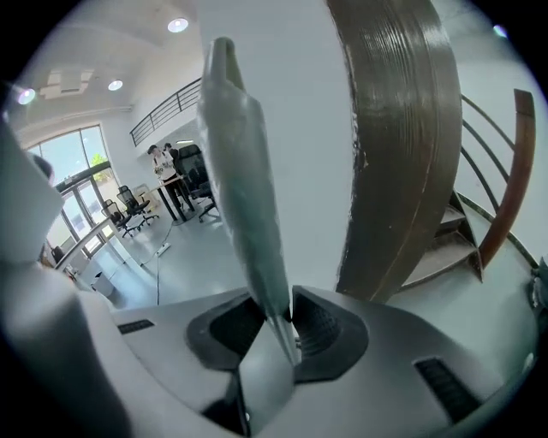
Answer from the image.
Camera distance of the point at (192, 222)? 1.841 m
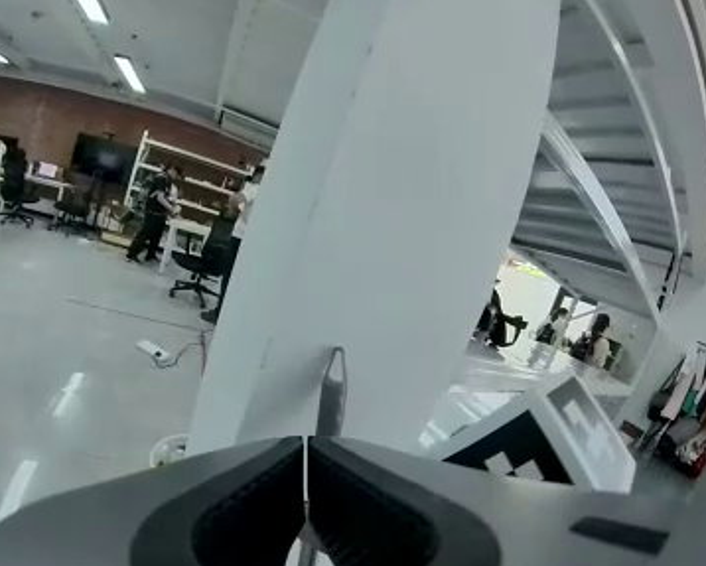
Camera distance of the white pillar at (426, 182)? 0.232 m
